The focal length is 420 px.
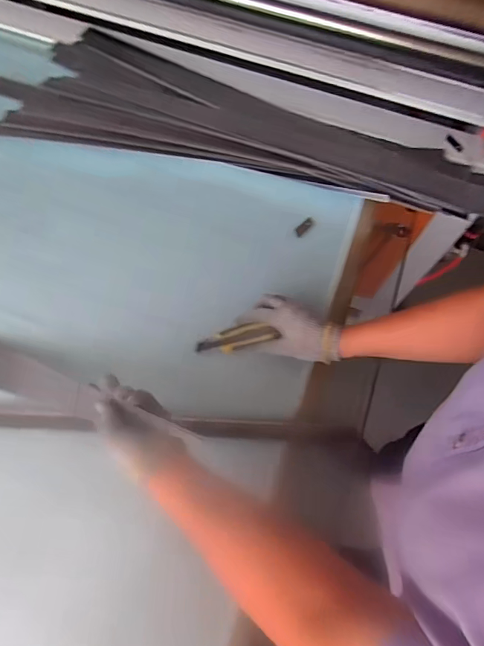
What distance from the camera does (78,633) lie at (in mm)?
510

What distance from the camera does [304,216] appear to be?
81.4 cm

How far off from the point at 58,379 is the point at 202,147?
19.09 inches

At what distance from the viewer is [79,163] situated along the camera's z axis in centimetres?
76.0

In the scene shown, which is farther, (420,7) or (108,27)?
(108,27)

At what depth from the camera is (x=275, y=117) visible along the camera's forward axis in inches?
32.65

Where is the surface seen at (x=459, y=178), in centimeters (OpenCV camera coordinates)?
(41.5, -27.3, 81.3)

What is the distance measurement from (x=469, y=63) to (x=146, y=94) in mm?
583

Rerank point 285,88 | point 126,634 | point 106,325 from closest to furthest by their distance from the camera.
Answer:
point 126,634, point 106,325, point 285,88

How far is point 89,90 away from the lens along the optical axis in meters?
0.817

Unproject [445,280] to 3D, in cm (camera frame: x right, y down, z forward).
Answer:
(57.3, -11.7, 118.9)

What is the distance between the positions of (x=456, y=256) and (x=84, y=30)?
3.436 ft

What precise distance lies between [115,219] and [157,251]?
3.69 inches

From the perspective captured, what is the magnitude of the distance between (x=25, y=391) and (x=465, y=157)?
904 mm

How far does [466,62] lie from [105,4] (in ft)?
2.154

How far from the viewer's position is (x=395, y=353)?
1.820 feet

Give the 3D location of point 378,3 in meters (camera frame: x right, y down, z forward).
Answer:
(0.229, -0.538, 0.729)

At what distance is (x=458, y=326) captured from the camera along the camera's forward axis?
0.499 m

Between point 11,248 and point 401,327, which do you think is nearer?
point 401,327

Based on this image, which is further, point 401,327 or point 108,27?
point 108,27

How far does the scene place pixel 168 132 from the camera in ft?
2.568

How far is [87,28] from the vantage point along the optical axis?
949 millimetres

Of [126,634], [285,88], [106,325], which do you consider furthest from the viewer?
[285,88]
